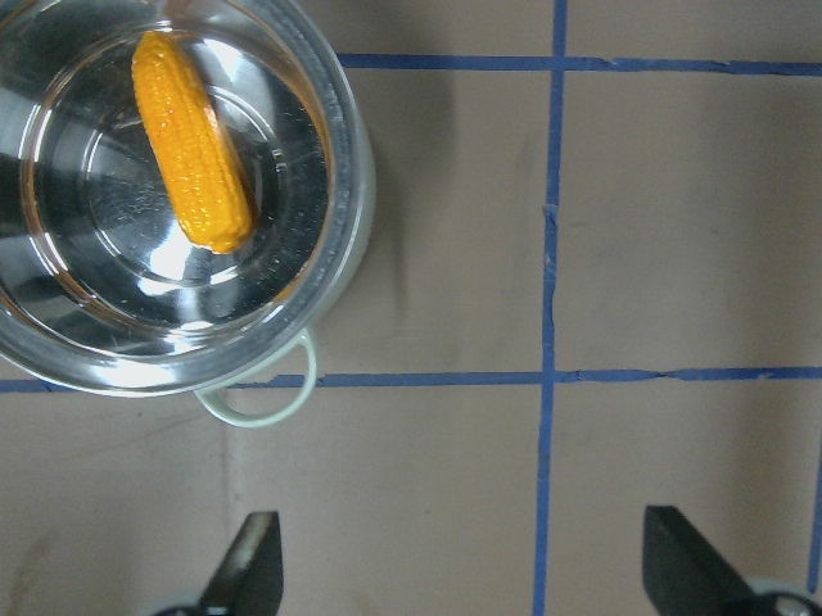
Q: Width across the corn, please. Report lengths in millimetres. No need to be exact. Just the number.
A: 42
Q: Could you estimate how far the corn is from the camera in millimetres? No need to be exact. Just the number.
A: 348
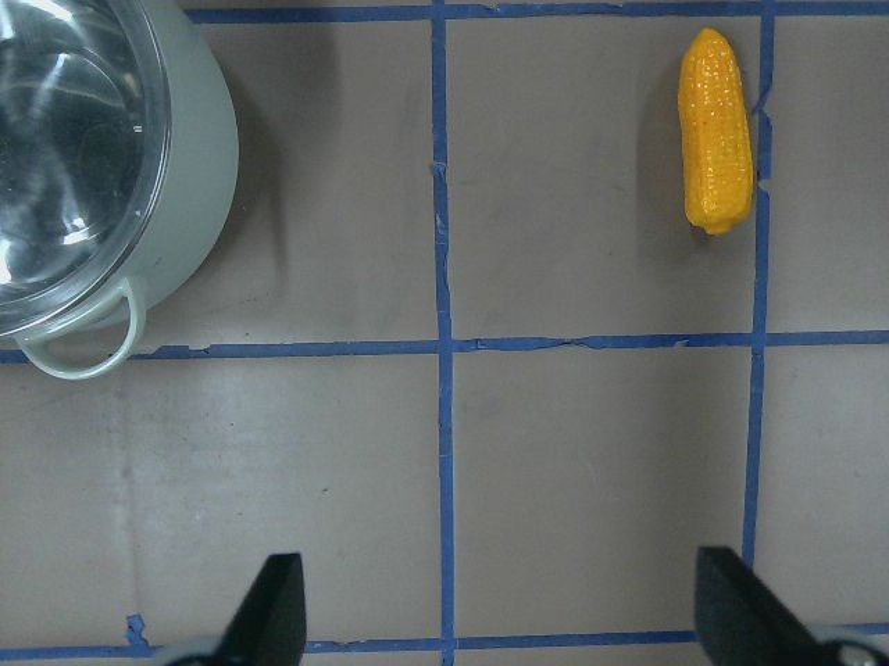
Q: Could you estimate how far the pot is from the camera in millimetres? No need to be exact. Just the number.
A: 420
